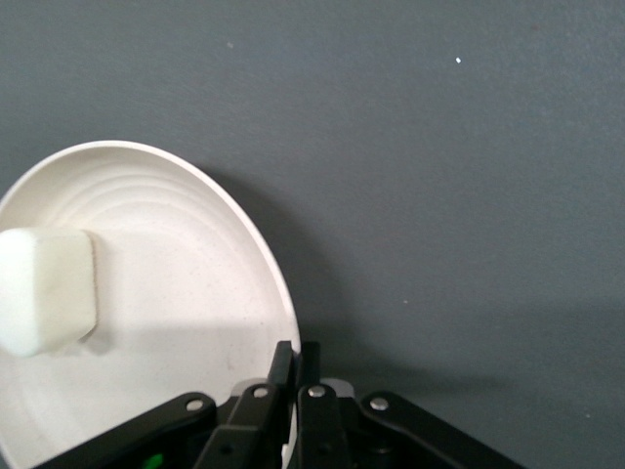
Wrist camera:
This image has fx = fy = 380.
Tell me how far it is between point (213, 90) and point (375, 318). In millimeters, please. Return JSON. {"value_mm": 138}
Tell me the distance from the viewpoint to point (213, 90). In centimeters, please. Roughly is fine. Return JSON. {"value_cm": 19}
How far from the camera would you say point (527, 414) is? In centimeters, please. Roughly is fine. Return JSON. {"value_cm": 17}
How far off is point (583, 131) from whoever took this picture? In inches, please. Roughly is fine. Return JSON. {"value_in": 6}
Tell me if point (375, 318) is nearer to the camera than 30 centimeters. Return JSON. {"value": true}
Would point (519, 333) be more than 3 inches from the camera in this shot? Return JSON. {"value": true}
